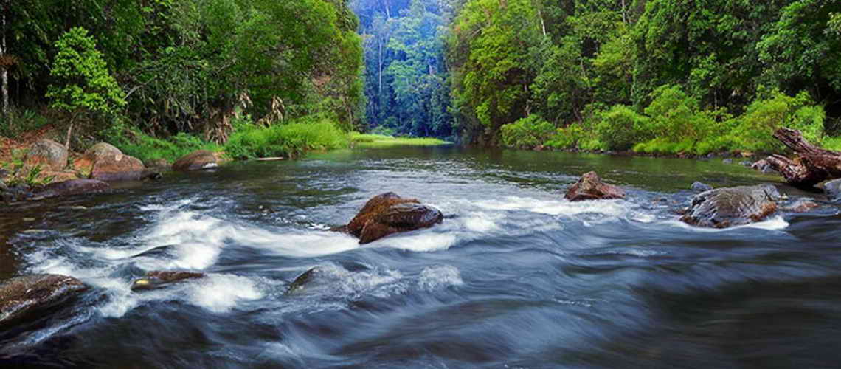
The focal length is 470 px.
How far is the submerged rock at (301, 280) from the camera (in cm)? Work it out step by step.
Edge pixels: (289, 293), (316, 267)
Real size: about 35.1 cm
Size in the image = sqrt((316 - 289)^2 + (293 - 267)^2) = 37 px
Distance from the camera = focal length * real size / size in the image = 470 * 35.1 / 37 = 445.9 cm
